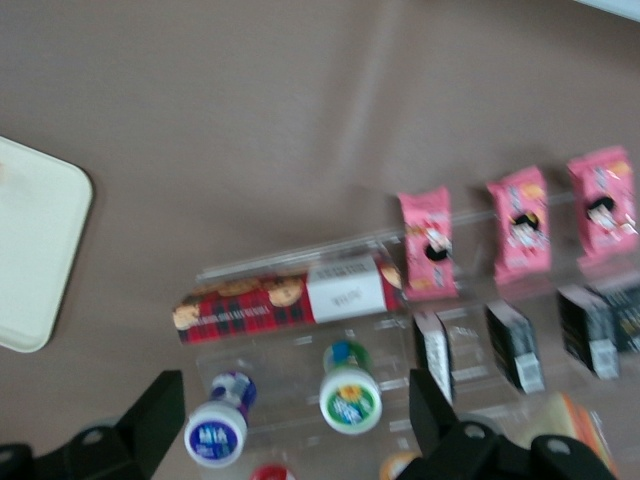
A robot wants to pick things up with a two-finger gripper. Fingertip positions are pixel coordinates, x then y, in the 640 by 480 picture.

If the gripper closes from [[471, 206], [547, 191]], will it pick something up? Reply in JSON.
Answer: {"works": true}

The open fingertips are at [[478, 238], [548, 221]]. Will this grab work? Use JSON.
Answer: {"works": true}

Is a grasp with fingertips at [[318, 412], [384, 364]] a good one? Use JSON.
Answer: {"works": true}

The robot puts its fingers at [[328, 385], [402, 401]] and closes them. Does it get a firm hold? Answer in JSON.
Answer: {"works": false, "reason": "finger_hits_object"}

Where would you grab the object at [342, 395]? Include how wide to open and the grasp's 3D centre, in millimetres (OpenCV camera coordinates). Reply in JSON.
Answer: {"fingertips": [[310, 390], [389, 385]], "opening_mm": 77, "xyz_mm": [24, 144, 374]}

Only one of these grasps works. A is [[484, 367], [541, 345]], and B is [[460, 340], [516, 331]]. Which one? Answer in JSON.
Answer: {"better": "A", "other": "finger_hits_object"}

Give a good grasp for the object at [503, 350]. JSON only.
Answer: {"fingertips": [[482, 347], [538, 341]]}

